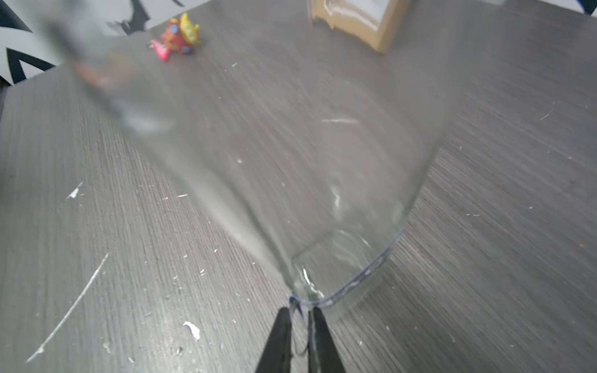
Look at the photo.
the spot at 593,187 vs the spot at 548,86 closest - The spot at 593,187
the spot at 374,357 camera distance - 15.0 centimeters
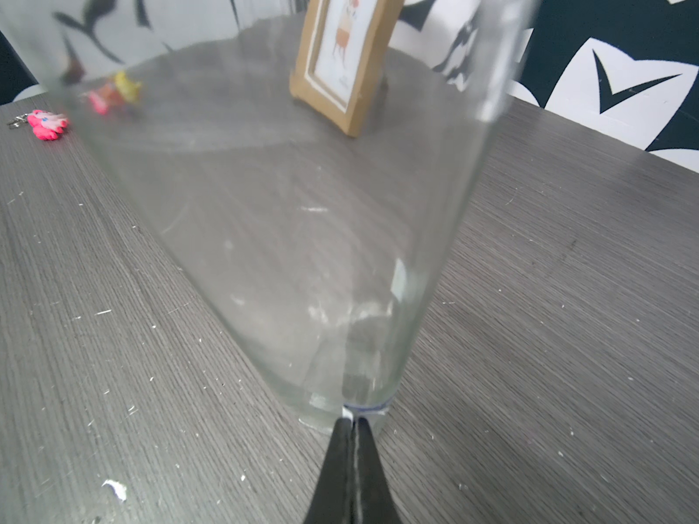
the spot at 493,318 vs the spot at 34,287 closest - The spot at 493,318
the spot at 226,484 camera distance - 15.6 centimeters
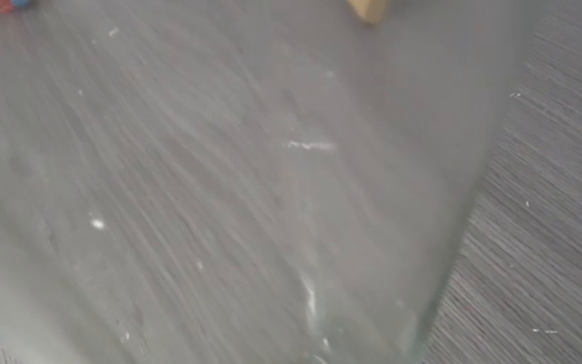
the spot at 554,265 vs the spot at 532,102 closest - The spot at 554,265
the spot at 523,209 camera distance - 23.1 centimeters
